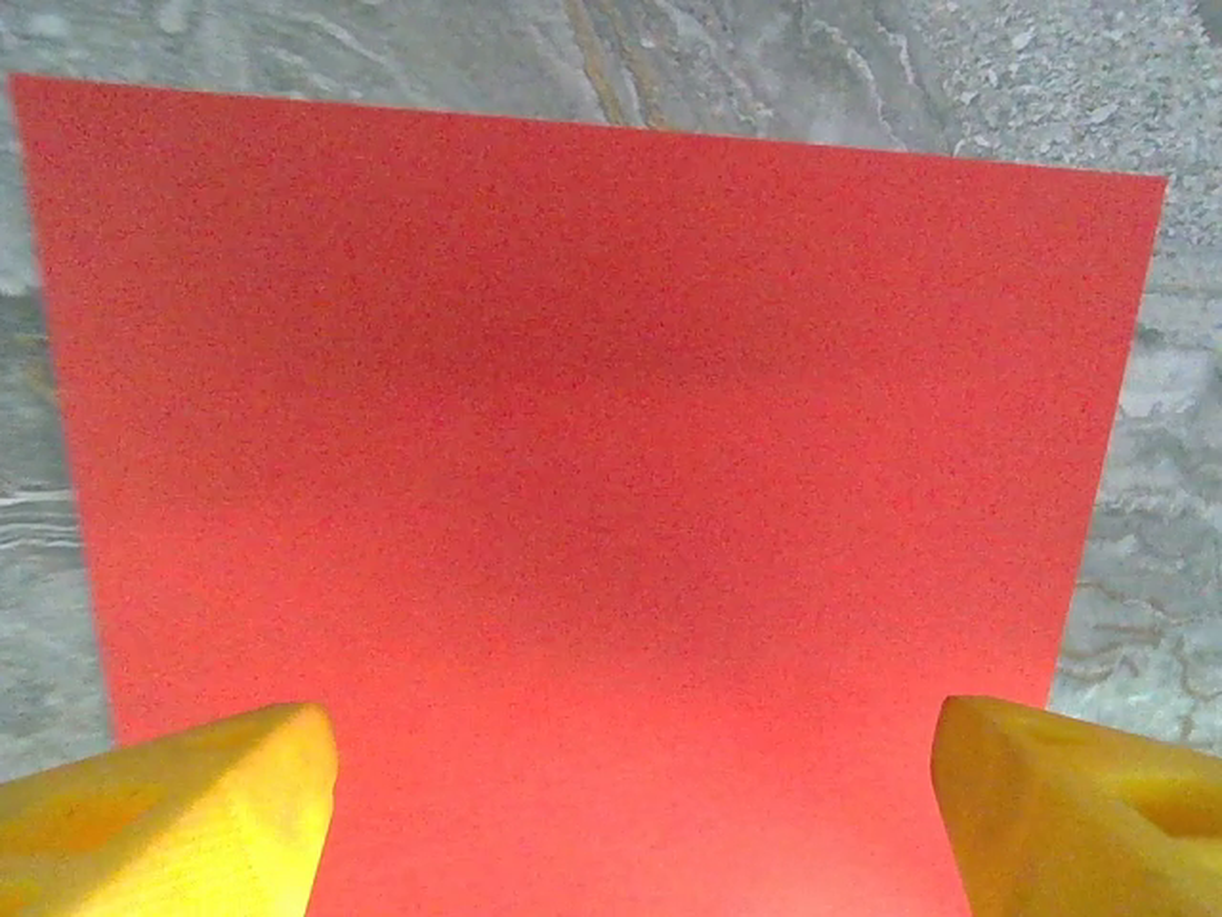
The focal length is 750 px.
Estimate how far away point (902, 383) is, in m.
0.146
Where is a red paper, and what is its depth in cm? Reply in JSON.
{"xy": [631, 467], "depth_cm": 13.8}
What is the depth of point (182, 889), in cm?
6.4
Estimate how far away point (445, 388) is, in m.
0.126
